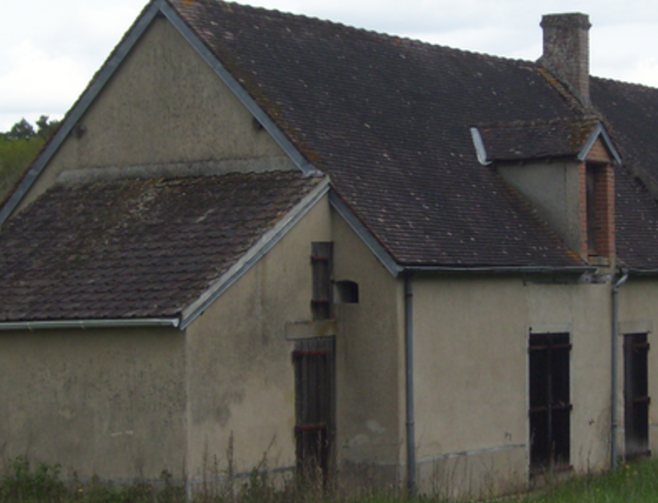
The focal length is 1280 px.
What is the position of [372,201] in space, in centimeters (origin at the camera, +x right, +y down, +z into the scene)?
(56, -63, 1629)

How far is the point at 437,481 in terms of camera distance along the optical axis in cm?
1585

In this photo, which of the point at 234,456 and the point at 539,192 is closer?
the point at 234,456

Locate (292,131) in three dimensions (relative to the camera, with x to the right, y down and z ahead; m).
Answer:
(-0.45, -1.53, 16.52)

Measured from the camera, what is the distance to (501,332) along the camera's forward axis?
17176 mm

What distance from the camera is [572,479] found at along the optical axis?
18099mm

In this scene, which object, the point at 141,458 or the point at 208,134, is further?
the point at 208,134

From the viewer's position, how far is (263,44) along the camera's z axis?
18.5 meters

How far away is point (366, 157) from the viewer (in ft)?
56.8

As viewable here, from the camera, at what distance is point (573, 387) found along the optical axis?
1855 centimetres

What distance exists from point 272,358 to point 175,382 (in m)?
1.46

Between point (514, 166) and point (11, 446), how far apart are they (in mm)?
8259

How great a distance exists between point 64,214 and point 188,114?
85.6 inches

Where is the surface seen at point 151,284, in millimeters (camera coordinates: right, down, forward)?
(-2000, 385, 14828)

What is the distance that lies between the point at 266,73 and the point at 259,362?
4.60 meters

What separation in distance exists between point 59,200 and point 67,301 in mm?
3491

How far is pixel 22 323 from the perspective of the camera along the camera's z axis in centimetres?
1521

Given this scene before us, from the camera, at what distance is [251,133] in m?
17.0

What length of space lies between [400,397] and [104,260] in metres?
3.94

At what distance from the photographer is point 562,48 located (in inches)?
949

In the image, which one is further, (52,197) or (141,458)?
(52,197)
